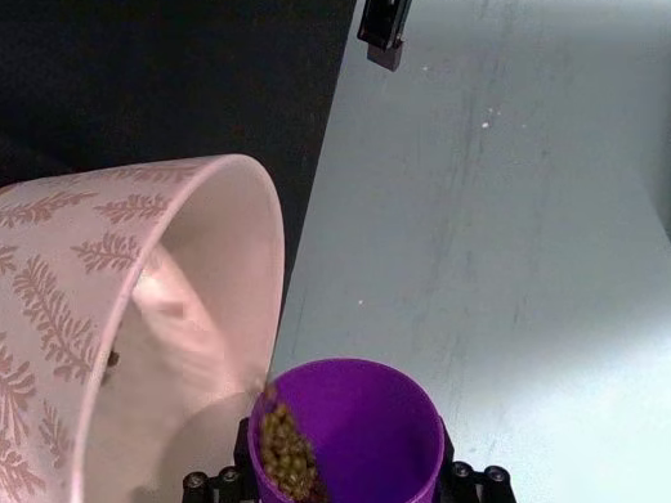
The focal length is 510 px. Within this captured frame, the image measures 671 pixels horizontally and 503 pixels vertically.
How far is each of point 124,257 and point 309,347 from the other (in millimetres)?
717

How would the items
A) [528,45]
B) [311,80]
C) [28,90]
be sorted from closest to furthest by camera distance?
[28,90], [311,80], [528,45]

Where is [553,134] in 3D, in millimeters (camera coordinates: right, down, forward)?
(338, -183, 807)

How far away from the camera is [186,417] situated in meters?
0.209

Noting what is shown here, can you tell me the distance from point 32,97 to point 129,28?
0.060 m

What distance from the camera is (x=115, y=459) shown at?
18.8 centimetres

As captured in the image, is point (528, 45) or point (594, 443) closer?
point (594, 443)

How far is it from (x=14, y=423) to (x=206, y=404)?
112mm

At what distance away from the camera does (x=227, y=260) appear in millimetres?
212

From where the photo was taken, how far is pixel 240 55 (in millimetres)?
312

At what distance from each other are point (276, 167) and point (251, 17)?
0.131 metres

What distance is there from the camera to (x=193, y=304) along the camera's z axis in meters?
0.220

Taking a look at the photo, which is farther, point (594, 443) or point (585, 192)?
point (585, 192)

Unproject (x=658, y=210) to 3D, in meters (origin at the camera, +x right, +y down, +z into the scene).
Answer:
(0.473, -0.061, 0.766)

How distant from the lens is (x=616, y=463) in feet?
2.354

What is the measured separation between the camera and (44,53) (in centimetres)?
16.2

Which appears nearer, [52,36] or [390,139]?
[52,36]

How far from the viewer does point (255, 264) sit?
21.4 cm

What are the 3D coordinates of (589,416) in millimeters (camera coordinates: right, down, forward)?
(357, 233, 733)

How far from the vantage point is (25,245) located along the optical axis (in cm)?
12.0

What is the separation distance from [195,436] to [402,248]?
24.88 inches

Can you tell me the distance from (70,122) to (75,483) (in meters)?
0.132

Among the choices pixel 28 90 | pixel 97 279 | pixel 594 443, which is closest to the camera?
pixel 97 279
